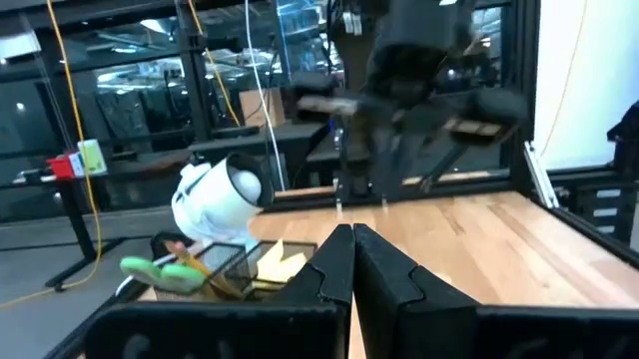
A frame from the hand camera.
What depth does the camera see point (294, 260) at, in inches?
19.1 inches.
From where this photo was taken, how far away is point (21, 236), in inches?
132.7 inches.
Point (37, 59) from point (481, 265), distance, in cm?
449.6 centimetres.
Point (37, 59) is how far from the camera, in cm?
331.4 centimetres.
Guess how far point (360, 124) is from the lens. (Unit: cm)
26.5 centimetres.
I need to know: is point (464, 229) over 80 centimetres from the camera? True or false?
False.
